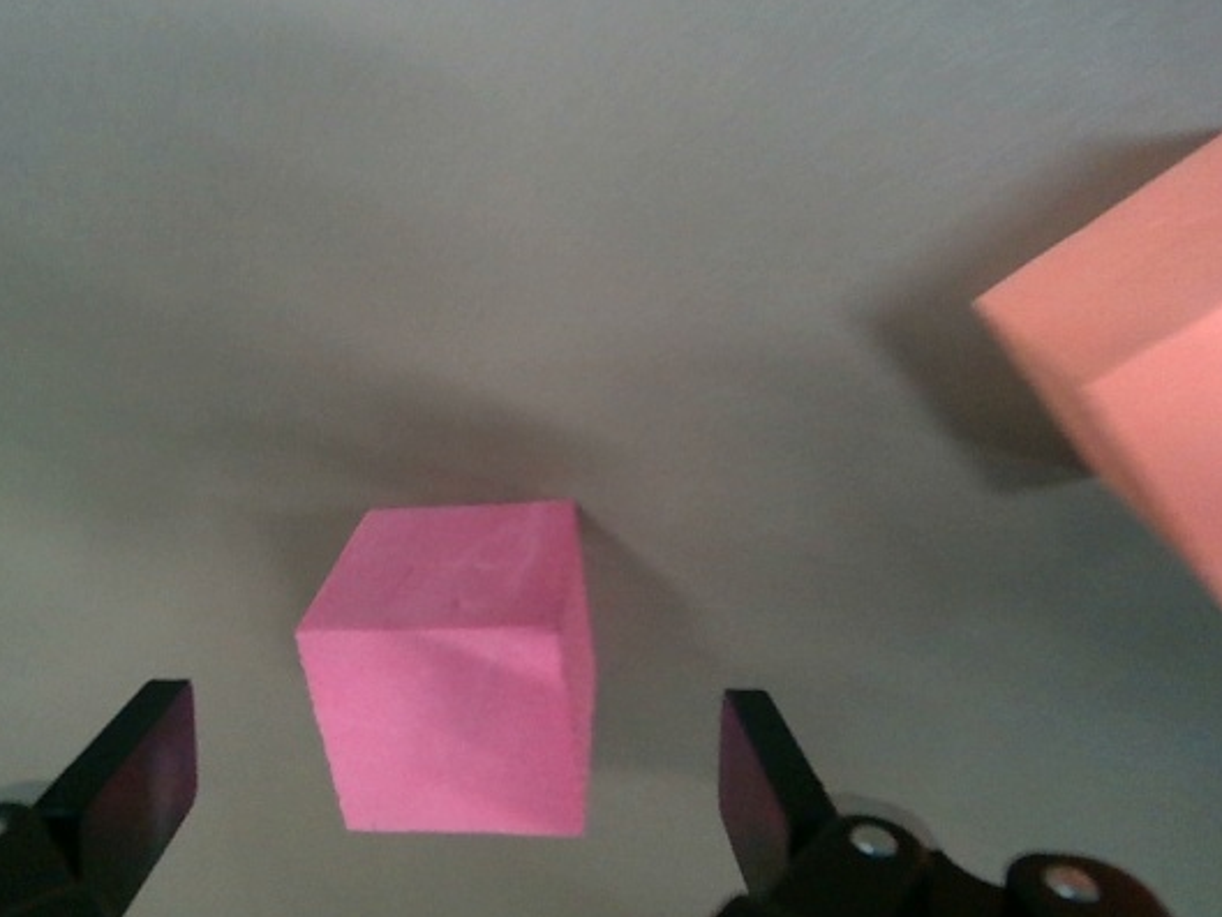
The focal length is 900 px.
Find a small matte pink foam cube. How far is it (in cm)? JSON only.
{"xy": [444, 638], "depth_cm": 18.6}
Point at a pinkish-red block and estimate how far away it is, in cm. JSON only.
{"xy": [1126, 322], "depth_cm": 16.1}
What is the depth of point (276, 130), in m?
0.218
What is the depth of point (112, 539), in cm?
26.9
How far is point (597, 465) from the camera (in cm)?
23.8
